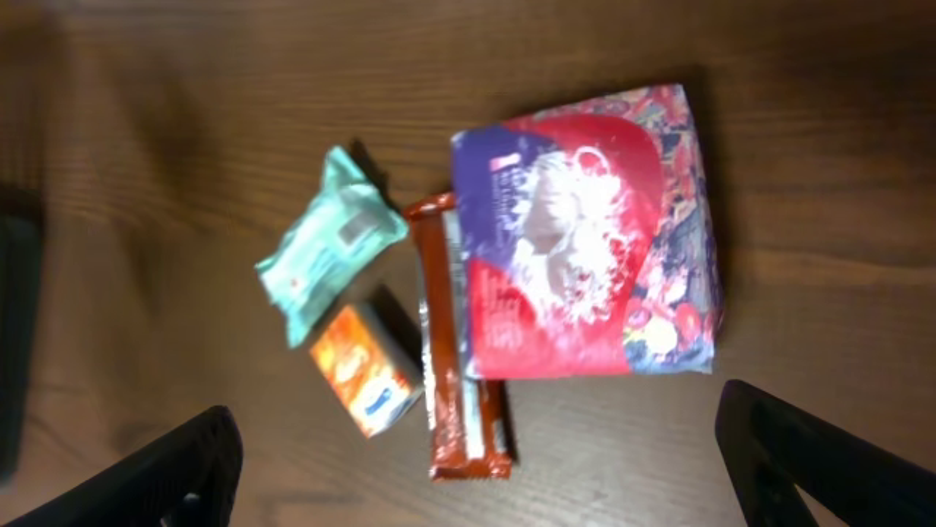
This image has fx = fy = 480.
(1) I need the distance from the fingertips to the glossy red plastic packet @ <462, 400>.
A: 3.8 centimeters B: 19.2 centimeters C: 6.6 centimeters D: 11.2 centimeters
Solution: B
